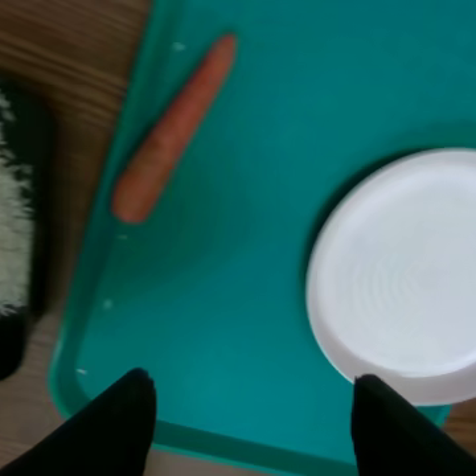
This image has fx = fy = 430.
Taking the point where the gripper's fingers meet when closed as the origin, give the x, y, z location of the carrot in cm along the camera axes, x right, y down, z forward. -> (-6.7, -6.6, 15.9)
